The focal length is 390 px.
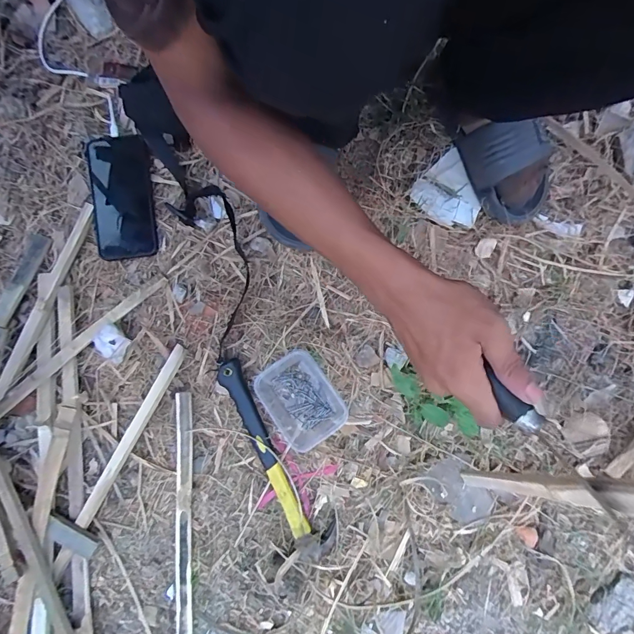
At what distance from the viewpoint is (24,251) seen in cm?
55.4

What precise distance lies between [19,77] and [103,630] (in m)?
0.810

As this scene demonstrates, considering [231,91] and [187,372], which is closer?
[231,91]

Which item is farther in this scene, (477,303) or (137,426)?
(137,426)

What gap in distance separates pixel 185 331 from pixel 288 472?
232 mm

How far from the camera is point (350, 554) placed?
495mm

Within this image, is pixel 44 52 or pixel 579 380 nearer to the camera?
pixel 579 380

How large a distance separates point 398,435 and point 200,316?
306mm

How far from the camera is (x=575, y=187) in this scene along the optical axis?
55.0cm

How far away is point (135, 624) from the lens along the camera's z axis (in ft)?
1.658

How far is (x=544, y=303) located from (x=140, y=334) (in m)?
0.542

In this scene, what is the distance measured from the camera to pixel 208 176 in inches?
22.38

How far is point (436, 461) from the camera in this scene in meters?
0.491

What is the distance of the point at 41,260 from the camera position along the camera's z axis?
55.0 centimetres

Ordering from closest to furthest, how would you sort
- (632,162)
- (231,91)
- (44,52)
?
(231,91) < (632,162) < (44,52)

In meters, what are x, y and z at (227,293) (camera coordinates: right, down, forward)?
(-0.123, -0.032, 0.541)

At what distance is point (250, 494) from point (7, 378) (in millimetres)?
341

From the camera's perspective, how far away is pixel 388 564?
480 millimetres

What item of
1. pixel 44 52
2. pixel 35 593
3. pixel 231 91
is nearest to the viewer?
pixel 231 91

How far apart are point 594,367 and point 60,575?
2.437 feet

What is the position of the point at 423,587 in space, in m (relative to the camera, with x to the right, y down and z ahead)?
(0.132, 0.335, 0.487)

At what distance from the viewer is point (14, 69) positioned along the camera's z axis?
0.618m

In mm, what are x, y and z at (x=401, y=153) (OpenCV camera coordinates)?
(117, -227, 547)
